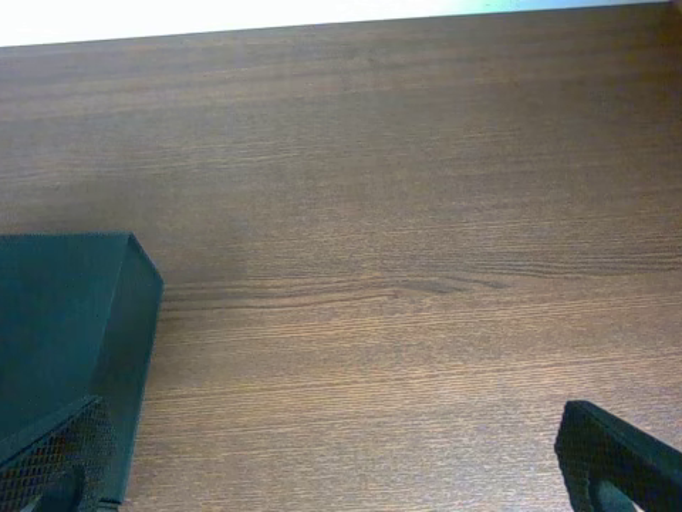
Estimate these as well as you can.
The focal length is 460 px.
Q: From where the camera is, is the spot at pixel (262, 484) the more distant one compared to the spot at pixel (202, 249)?
Options: No | Yes
A: No
Q: I want to know how far the spot at pixel (563, 275) is from the spot at pixel (262, 484).
Options: 68.6 centimetres | 31.5 centimetres
A: 31.5 centimetres
Q: How far away from the viewer does the spot at pixel (201, 485) sit?
Options: 60.5 centimetres | 33.4 centimetres
A: 33.4 centimetres
Q: Depth to the spot at pixel (506, 268), please.
Options: 43.0 centimetres | 26.6 centimetres | 16.5 centimetres | 10.2 centimetres
A: 43.0 centimetres
Q: Camera-wise, the spot at pixel (563, 275) or the spot at pixel (267, 480), which is closer?
Options: the spot at pixel (563, 275) | the spot at pixel (267, 480)
A: the spot at pixel (267, 480)
Q: Please report the distance between the lens and the spot at pixel (547, 302).
Options: 41.1 centimetres | 26.9 centimetres | 63.0 centimetres
A: 41.1 centimetres
